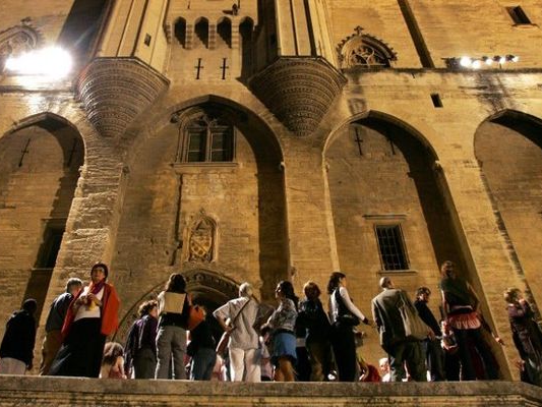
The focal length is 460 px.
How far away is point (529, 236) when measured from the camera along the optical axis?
11.0 m

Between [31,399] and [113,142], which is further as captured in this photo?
[113,142]

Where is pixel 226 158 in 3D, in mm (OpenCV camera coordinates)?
(-1180, -1192, 12101)

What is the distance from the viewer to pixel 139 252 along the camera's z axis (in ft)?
33.7

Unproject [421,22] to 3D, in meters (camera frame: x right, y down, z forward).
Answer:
(5.21, -6.25, 16.08)

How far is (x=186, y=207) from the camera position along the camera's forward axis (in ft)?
35.9

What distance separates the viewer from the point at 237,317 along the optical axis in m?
5.21

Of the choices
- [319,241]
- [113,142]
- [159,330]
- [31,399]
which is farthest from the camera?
[113,142]

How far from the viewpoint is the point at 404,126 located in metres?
12.4

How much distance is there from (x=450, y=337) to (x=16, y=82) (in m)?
13.0

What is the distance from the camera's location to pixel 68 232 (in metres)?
9.81

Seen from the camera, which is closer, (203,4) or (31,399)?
(31,399)

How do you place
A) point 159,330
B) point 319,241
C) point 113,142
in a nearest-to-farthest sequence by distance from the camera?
point 159,330
point 319,241
point 113,142

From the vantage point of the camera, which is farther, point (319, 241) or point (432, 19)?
point (432, 19)

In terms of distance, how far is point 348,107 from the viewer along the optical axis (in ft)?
41.2

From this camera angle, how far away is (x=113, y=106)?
11721 mm

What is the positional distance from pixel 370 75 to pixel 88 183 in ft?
27.1

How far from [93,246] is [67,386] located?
6.06m

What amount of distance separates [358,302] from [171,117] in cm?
707

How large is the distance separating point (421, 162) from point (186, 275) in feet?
22.3

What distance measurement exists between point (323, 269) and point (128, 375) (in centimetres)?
479

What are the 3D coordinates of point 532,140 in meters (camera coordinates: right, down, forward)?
(7.21, -1.73, 12.88)

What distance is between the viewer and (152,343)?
511 centimetres
